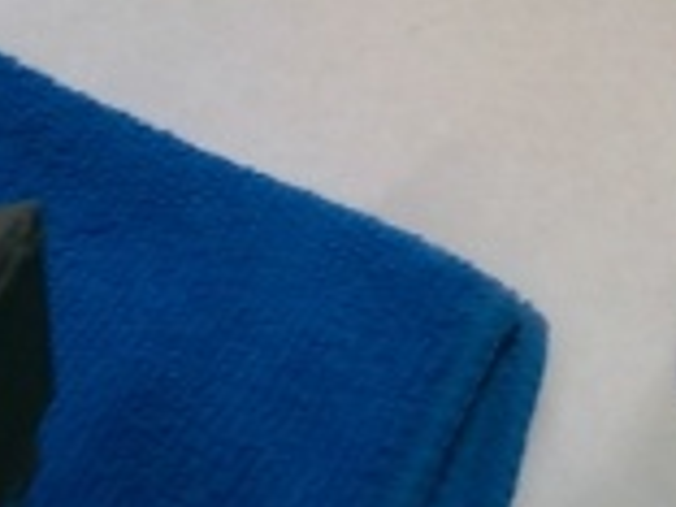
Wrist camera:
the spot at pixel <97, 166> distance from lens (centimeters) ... 14.1
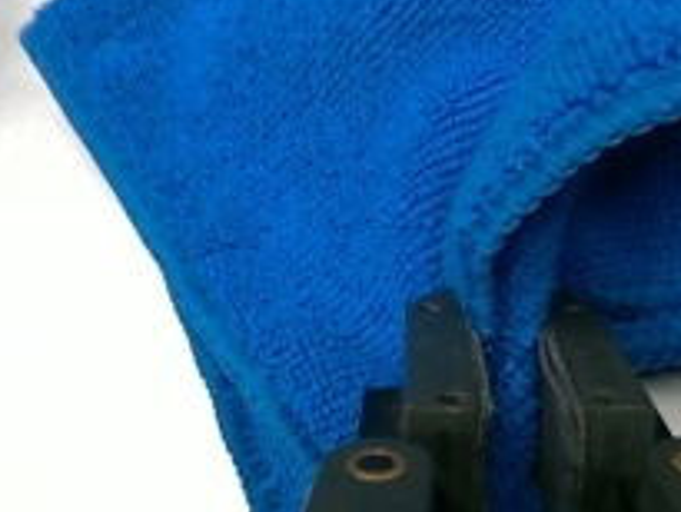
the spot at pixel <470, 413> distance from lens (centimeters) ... 7.0
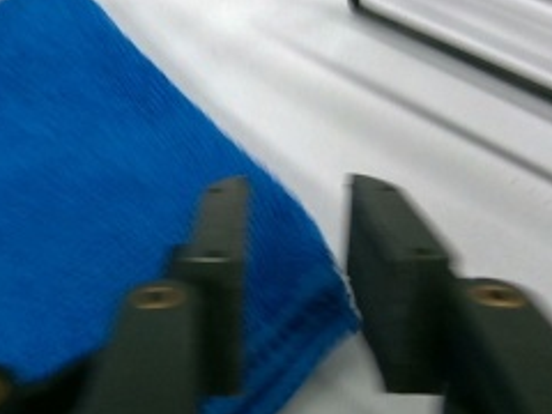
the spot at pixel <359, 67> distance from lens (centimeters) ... 16.1
